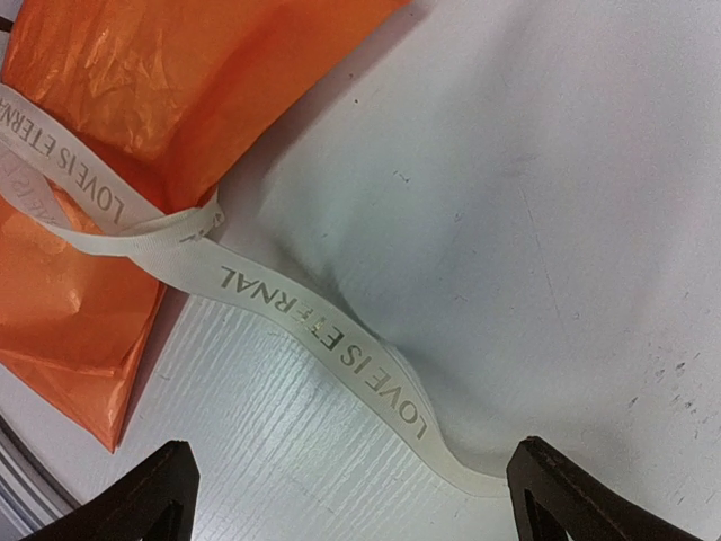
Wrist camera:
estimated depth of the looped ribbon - 13.1 centimeters.
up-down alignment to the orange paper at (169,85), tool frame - Up: 9.6 centimeters.
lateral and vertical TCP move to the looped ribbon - Left: 6.9 centimeters and up: 3.7 centimeters.
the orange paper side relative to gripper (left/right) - Left.
